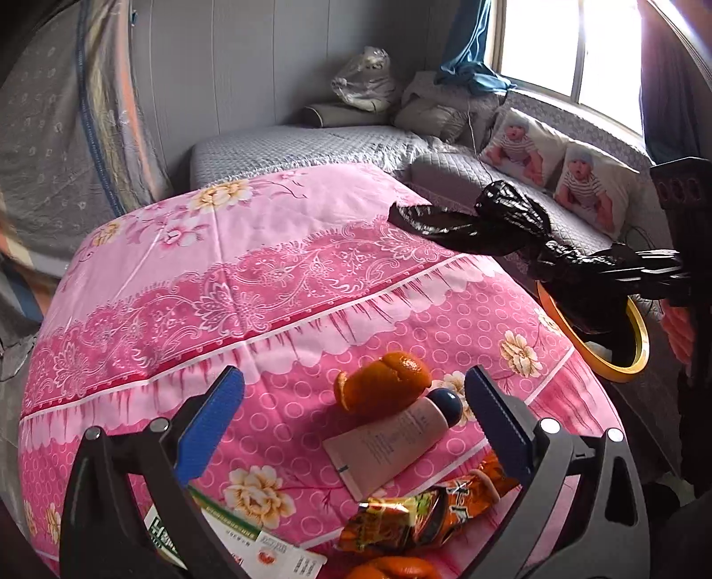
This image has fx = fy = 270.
Say the depth of point (411, 288).
Answer:
Around 29.6 centimeters
Tell me the distance between the camera and point (210, 271).
Answer:
Around 30.1 centimeters
Say whether point (568, 261) is located less than 7 centimeters from the camera that shot this.
Answer:
No
Who's closer to the camera, point (526, 186) or point (192, 118)?
Answer:
Point (526, 186)
Please report the distance between the lens and point (167, 357).
Answer:
Around 21.5 centimeters
Report the depth value at point (137, 233).
Answer:
Around 36.2 centimeters
